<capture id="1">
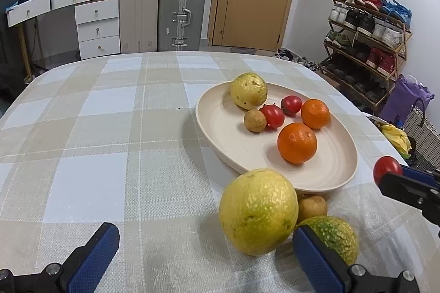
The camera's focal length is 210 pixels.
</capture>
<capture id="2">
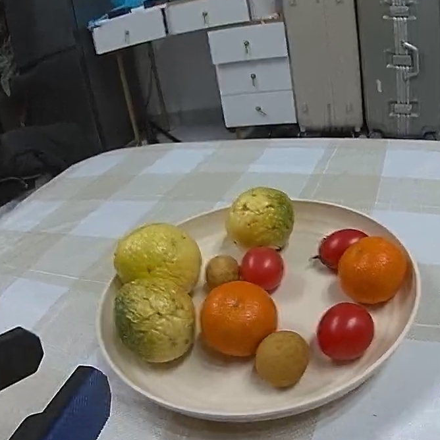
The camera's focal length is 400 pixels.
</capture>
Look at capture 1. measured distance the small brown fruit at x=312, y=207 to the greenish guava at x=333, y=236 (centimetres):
4.0
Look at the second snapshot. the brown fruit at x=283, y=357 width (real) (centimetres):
2.6
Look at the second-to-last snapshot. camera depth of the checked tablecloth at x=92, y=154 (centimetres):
19.0
